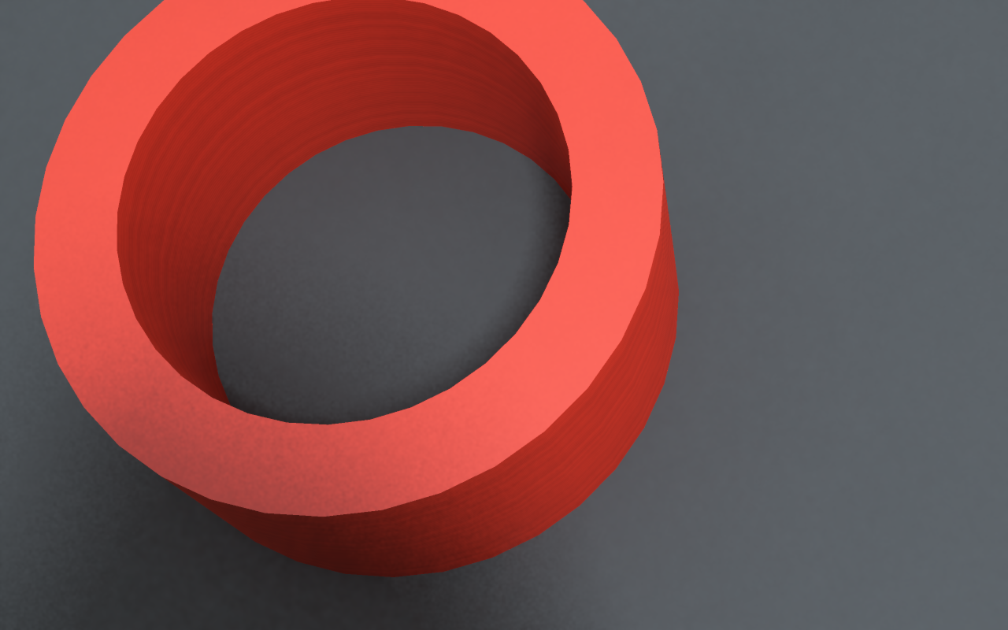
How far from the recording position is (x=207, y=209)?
0.293 metres

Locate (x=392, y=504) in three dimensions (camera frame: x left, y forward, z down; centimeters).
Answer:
(1.7, 23.3, 2.8)

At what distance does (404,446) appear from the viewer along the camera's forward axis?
236 mm

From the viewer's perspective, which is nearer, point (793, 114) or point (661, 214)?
point (661, 214)

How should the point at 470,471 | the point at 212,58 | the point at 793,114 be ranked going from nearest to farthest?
1. the point at 470,471
2. the point at 212,58
3. the point at 793,114

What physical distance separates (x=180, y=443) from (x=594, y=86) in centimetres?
8.7

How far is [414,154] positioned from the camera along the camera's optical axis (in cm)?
30.8

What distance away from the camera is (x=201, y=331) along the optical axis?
295 mm

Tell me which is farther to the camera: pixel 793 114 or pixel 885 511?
pixel 793 114

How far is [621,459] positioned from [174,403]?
3.22 inches

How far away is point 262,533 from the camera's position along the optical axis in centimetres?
25.9

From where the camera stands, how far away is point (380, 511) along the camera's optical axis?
0.234m

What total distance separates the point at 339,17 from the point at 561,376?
8.0 centimetres

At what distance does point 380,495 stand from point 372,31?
8.8 centimetres

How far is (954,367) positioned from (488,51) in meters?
0.099

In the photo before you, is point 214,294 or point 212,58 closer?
point 212,58

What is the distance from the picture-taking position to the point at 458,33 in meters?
0.268

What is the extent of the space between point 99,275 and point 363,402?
0.059 meters

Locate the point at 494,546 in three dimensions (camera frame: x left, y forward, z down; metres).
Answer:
(0.002, 0.272, 0.041)

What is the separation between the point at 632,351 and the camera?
0.247m

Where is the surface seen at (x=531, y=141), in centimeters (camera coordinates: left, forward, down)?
(-0.5, 29.2, -3.3)

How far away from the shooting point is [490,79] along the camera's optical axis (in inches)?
10.97

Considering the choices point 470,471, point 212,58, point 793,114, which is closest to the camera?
point 470,471
